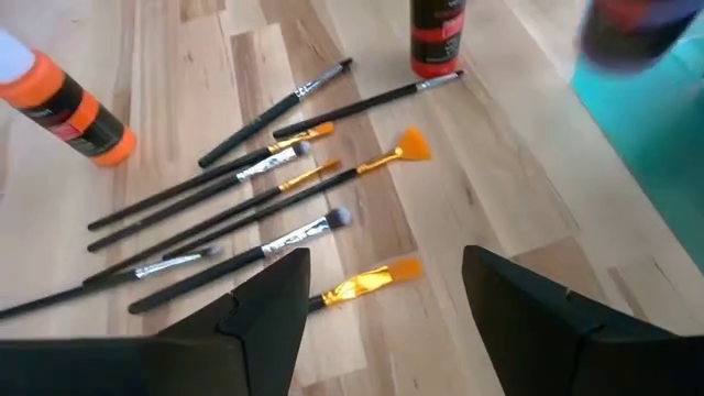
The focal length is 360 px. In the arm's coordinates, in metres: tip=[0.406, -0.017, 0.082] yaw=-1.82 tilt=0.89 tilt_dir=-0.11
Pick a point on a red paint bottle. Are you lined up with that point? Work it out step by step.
Red paint bottle: pixel (433, 53)
Spot straight below the gripper: (409, 317)
Gap right in the picture ≈ 0.030 m
Gap up in the picture ≈ 0.162 m
Picture right, in the arm's axes = (cos(yaw), sin(yaw)) = (cos(-1.82), sin(-1.82)) = (-0.247, -0.969)
Picture up, in the arm's axes = (-sin(yaw), cos(yaw)) = (0.969, -0.247)
Move = gap right × picture right + gap up × picture up = 0.030 × (-0.247, -0.969) + 0.162 × (0.969, -0.247) = (0.150, -0.069) m
Goal = tip + move = (0.406, -0.017) + (0.150, -0.069) = (0.556, -0.086) m
Length of the move = √(0.150² + (-0.069)²) = 0.165 m
Lined up (within 0.02 m)? 0.165 ≥ 0.02, so no
